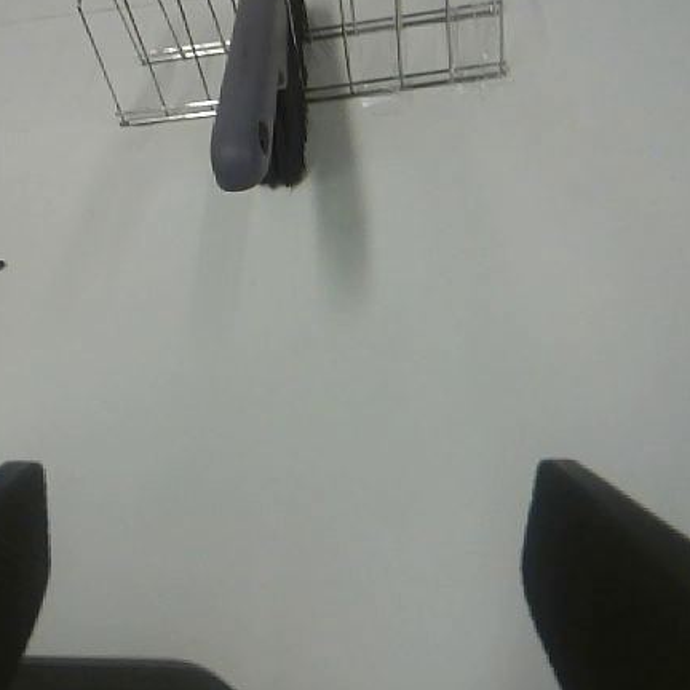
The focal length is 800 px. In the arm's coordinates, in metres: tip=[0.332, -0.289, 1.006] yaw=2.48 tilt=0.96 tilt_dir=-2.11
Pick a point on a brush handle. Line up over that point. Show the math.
Brush handle: pixel (256, 64)
Where the gripper would land: below the picture
Offset right in the picture: about -0.039 m
Offset up in the picture: about 0.311 m
Picture right, in the arm's axes = (cos(yaw), sin(yaw)) = (cos(2.48), sin(2.48)) = (-0.789, 0.614)
Picture up, in the arm's axes = (-sin(yaw), cos(yaw)) = (-0.614, -0.789)
Move = offset right * picture right + offset up * picture up = -0.039 * (-0.789, 0.614) + 0.311 * (-0.614, -0.789) = (-0.160, -0.269) m
Target = tip + move = (0.332, -0.289) + (-0.160, -0.269) = (0.172, -0.558) m
Length of the move = sqrt((-0.160)^2 + (-0.269)^2) = 0.313 m
Already lined up (within 0.02 m)? 0.313 >= 0.02, so no
